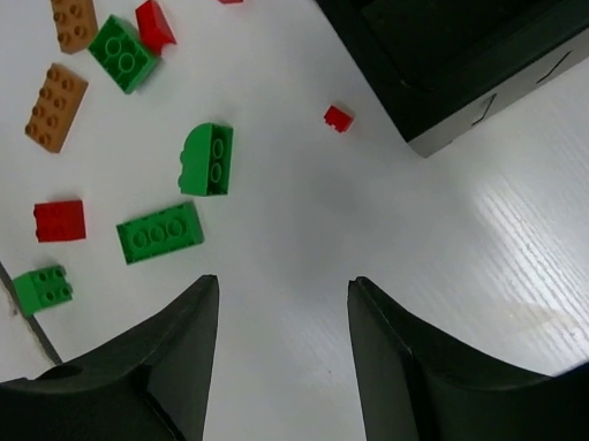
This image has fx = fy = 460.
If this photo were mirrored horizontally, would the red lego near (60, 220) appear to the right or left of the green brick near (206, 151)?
right
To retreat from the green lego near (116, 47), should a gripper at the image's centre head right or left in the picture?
right
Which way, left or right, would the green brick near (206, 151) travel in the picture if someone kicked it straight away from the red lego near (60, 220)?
right
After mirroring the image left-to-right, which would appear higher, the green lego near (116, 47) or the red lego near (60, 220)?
the green lego
